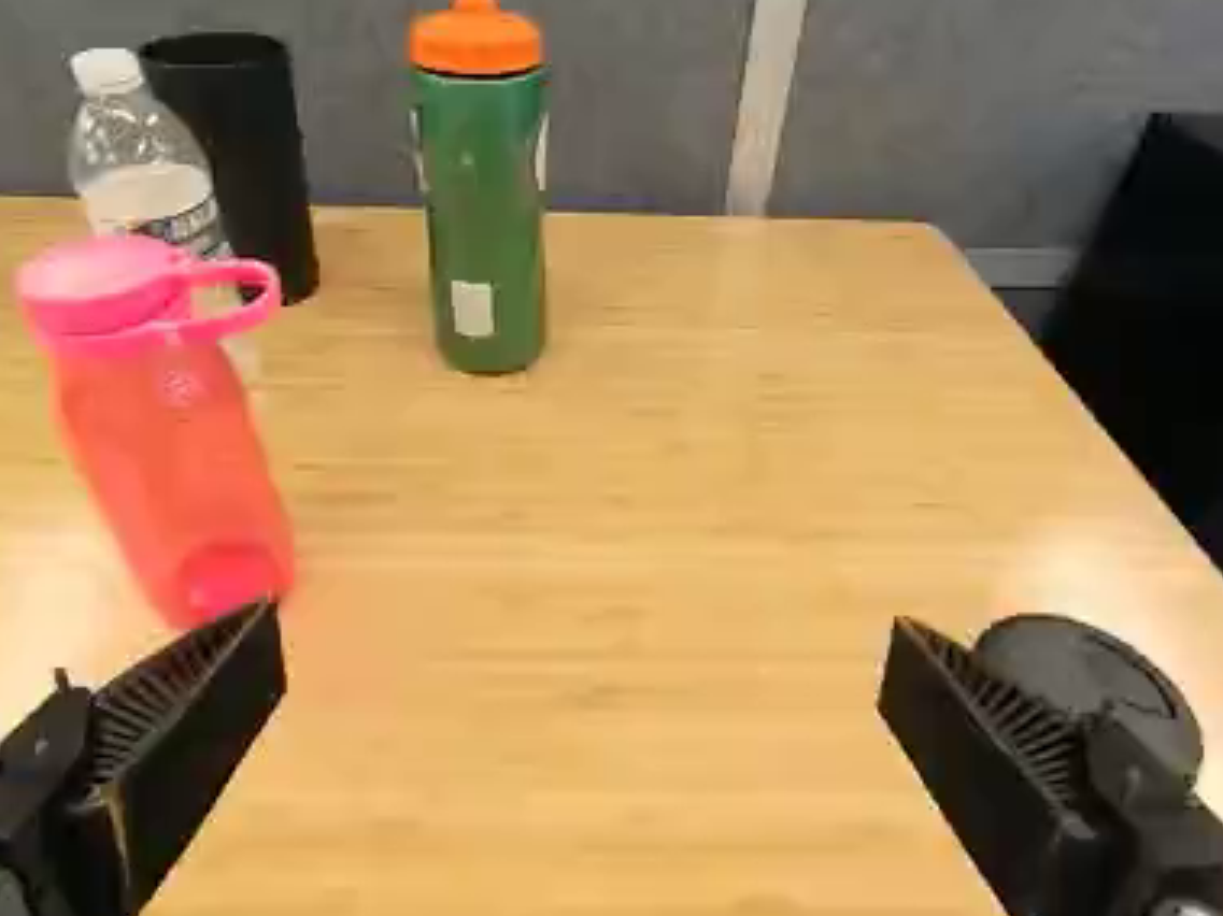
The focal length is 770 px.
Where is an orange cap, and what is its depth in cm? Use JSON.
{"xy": [475, 43], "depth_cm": 38.7}
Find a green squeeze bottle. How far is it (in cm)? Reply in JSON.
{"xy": [482, 227], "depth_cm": 44.1}
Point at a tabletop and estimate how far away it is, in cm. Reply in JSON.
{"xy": [646, 727], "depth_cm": 32.1}
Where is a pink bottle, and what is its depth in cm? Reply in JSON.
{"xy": [175, 440], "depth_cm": 28.3}
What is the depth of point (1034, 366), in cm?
53.8
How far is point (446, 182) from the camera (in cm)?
42.7
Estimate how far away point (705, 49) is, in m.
0.654
